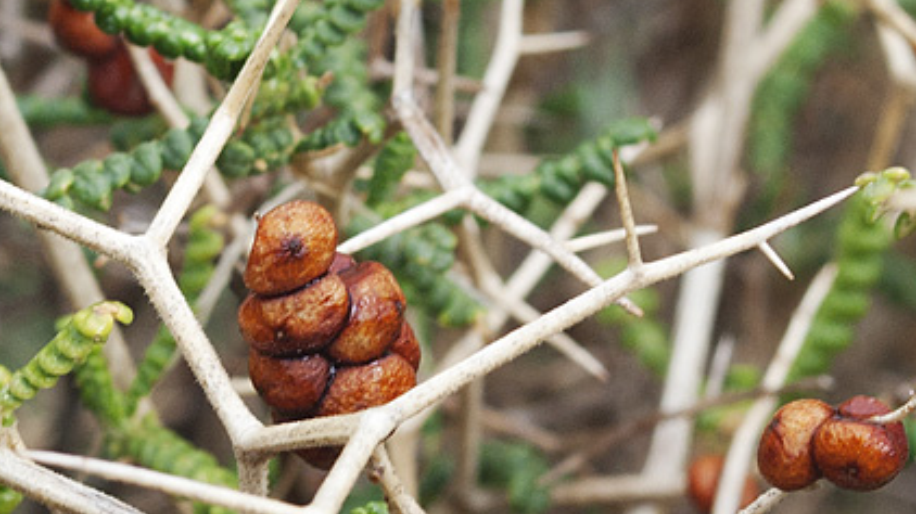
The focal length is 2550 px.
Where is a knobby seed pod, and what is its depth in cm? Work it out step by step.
Pixel: (322, 322)
Endpoints: (270, 211), (363, 408)
Size in pixels = √((363 - 270)² + (408 - 211)²) = 218 px
Actual size ≈ 1.2 cm
Depth = focal length × actual size / size in pixels = 2550 × 1.2 / 218 = 14.0 cm
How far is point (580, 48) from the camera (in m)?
0.240
